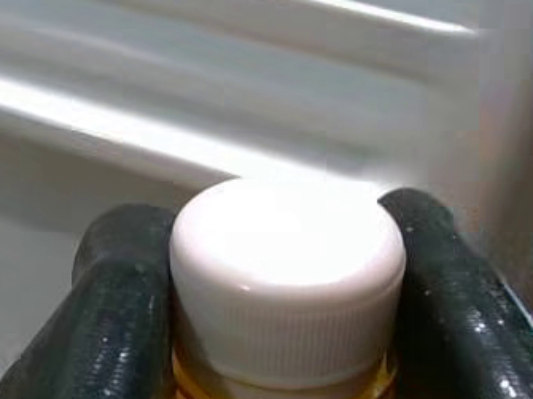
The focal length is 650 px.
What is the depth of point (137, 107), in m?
0.223
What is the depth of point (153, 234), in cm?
8.1
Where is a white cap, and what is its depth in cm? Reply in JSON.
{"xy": [285, 271], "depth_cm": 7.0}
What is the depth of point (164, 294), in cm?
7.3
